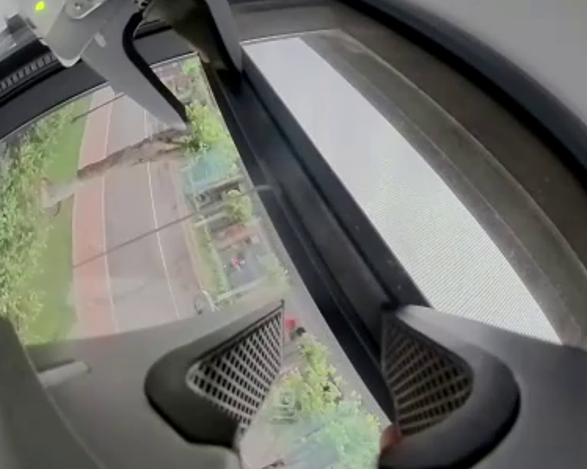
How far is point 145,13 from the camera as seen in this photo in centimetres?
10.3

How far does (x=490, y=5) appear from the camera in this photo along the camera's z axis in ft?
0.531

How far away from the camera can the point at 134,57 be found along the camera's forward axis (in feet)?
0.359

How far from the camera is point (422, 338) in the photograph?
0.076 meters

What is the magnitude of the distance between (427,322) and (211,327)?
79 mm

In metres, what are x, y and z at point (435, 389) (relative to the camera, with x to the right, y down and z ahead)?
(0.048, 0.059, 0.071)

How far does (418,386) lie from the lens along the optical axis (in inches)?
3.25

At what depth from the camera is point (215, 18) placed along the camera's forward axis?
121 mm

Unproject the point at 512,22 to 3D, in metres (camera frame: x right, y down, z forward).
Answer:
(0.296, -0.280, 0.153)

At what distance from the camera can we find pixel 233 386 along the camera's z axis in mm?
90

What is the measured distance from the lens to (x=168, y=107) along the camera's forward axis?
0.139 meters

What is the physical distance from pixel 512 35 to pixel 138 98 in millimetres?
447

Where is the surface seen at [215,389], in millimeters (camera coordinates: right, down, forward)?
(-28, 56, 80)

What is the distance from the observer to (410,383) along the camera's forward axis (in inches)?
3.46
